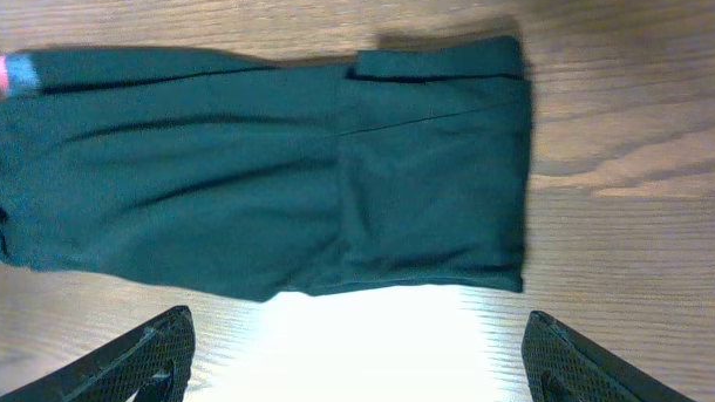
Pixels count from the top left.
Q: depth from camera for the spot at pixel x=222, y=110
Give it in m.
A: Somewhere near 0.316 meters.
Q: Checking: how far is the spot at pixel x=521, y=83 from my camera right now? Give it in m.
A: It's about 0.258 meters away.
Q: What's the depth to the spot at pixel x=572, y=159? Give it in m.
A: The depth is 0.258 meters.
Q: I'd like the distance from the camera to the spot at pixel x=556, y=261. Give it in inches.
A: I'd say 10.5 inches.
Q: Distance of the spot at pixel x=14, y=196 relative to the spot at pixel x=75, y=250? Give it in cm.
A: About 8.2 centimeters, straight-line.
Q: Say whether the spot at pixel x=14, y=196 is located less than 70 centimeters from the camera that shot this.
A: Yes
